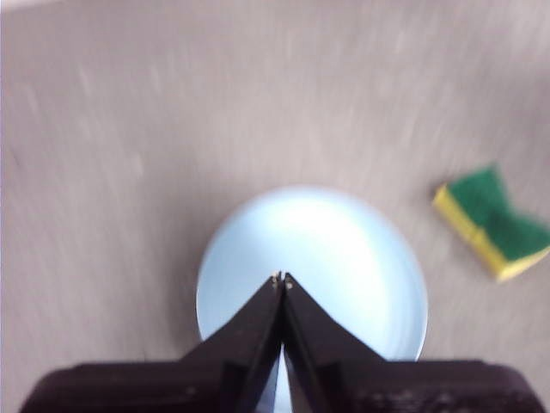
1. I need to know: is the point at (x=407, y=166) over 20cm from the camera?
Yes.
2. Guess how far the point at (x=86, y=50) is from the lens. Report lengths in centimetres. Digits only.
50.8
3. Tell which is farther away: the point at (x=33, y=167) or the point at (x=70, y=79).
point at (x=70, y=79)
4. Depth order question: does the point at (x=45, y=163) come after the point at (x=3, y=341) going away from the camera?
Yes.
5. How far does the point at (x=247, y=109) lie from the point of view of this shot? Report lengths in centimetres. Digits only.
47.8
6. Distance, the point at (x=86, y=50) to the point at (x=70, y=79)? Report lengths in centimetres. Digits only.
5.4
